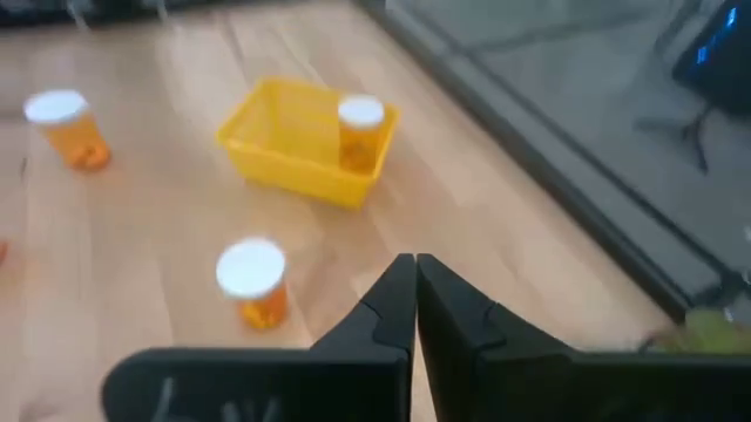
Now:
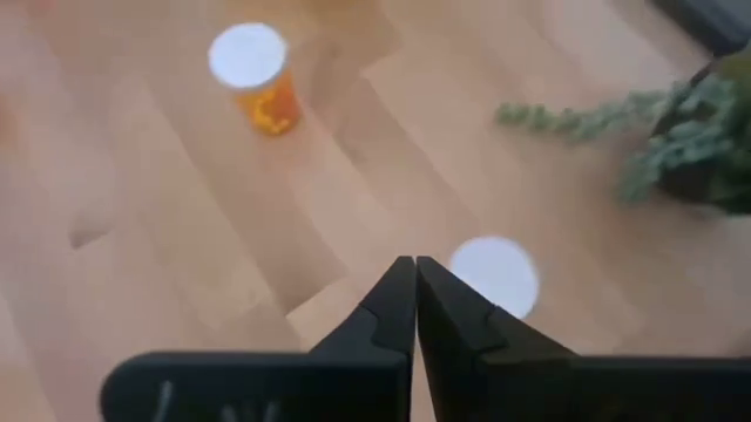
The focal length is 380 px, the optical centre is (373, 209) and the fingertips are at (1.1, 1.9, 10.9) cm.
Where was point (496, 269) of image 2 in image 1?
out of view
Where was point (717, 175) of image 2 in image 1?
out of view
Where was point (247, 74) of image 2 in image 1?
[246, 283]
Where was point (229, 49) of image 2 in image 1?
[234, 263]
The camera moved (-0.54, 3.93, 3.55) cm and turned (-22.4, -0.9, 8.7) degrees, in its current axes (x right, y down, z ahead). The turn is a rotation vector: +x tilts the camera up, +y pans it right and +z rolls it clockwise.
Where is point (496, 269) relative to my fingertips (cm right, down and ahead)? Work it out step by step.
Same point in image 1: out of view, so can't triangulate
Estimated depth ≈ 18.4 cm
Right of the camera = (x − centre x) × depth / focal length = (496 − 373) × 18.4 / 380 = 6.0 cm
Down from the camera = (y − centre y) × depth / focal length = (269 − 209) × 18.4 / 380 = 2.9 cm
From the fingertips = (right, down, depth) − fingertips = (6.0, 2.9, 18.4) − (1.1, 1.9, 10.9) = (4.9, 1.0, 7.5) cm
Between the fingers? no
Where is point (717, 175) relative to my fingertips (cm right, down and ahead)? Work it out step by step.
Same point in image 1: out of view, so can't triangulate
Estimated depth ≈ 21.2 cm
Right of the camera ≈ 19.5 cm
Down from the camera ≈ -1.9 cm
From the fingertips = (right, down, depth) − fingertips = (19.5, -1.9, 21.2) − (1.1, 1.9, 10.9) = (18.4, -3.8, 10.3) cm
Between the fingers? no
